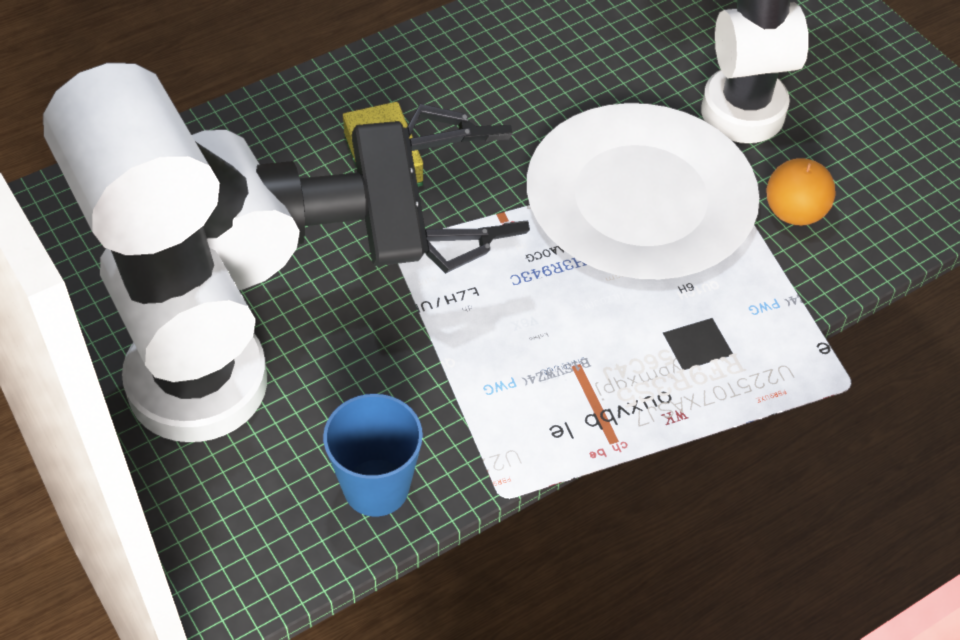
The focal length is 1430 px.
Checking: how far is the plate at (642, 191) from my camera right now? I'd say 156 centimetres.
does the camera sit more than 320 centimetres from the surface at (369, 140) Nope
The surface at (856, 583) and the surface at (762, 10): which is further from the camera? That's the surface at (856, 583).
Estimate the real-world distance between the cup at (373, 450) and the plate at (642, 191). I get 44 centimetres.
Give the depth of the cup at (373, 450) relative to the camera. Looks like 135 centimetres.
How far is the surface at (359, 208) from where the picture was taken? The surface at (359, 208) sits about 136 centimetres away.
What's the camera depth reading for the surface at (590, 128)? Looks like 161 centimetres.
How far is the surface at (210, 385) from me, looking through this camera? 135 centimetres or so.
